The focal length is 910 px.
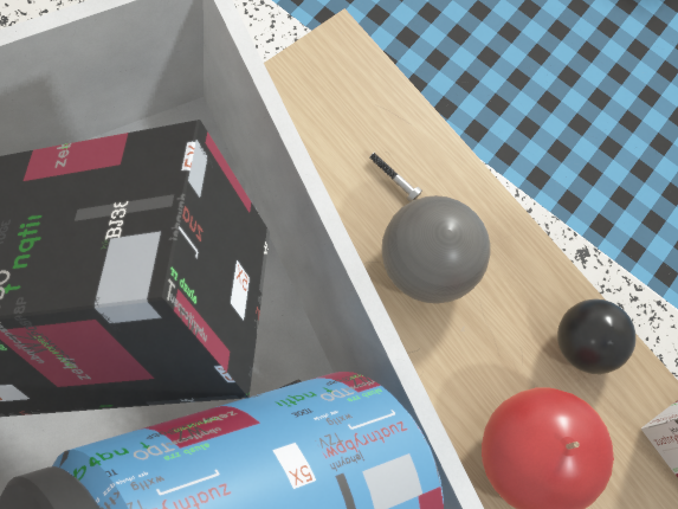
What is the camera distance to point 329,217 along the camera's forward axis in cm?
38.3

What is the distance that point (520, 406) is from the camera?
0.447 m

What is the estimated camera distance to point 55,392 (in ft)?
1.123

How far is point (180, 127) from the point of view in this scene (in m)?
0.322

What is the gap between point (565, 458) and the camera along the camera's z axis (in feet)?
1.409

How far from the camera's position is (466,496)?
1.171 feet

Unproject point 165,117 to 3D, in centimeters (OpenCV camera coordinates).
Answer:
(-9.8, -7.7, 51.2)

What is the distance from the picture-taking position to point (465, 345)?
50.0cm

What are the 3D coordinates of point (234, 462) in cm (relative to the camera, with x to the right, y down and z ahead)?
(-3.3, 6.6, 29.0)

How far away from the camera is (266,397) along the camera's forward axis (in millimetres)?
331

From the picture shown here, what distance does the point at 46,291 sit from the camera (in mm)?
297

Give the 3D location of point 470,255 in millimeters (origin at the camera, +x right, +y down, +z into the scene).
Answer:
(66, 0, 459)
